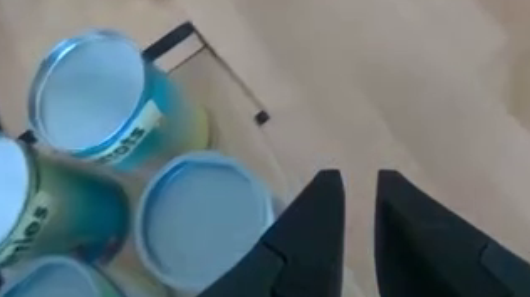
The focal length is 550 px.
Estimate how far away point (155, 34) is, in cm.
59.3
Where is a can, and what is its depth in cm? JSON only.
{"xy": [114, 114], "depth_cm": 27.5}
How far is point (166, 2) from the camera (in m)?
0.61
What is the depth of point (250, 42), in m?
0.56
